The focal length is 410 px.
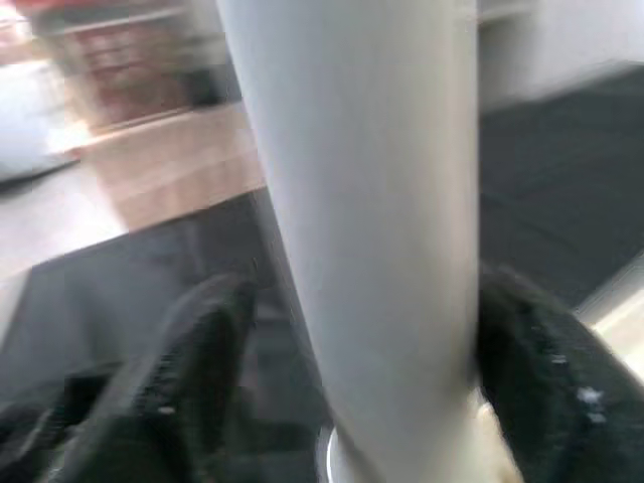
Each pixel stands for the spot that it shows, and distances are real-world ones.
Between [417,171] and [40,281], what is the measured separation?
0.402 meters

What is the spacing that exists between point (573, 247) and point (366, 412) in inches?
9.38

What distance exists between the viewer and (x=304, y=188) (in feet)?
0.210

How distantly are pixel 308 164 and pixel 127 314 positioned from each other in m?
0.282

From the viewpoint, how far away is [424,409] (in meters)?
0.082

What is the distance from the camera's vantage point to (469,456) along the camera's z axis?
0.308 ft

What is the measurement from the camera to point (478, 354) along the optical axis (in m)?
0.084

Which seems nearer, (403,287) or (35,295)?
(403,287)

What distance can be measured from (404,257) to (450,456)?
0.054m

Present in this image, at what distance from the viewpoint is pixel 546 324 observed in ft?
0.226

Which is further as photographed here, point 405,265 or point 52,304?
point 52,304

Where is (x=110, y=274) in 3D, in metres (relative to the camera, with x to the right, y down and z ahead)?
(-0.186, 0.031, 0.347)

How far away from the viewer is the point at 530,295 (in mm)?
77

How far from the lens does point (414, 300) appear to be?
0.069 m

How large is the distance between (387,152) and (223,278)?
2.06 inches

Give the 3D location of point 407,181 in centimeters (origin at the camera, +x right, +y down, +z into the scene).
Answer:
(1.2, -0.8, 6.1)

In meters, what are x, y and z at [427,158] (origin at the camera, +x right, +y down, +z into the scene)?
(0.015, -0.012, 0.060)

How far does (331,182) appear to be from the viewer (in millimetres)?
61

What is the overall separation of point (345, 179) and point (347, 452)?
0.070 meters

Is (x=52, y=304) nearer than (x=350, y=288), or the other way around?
(x=350, y=288)

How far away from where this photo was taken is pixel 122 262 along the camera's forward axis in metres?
0.361
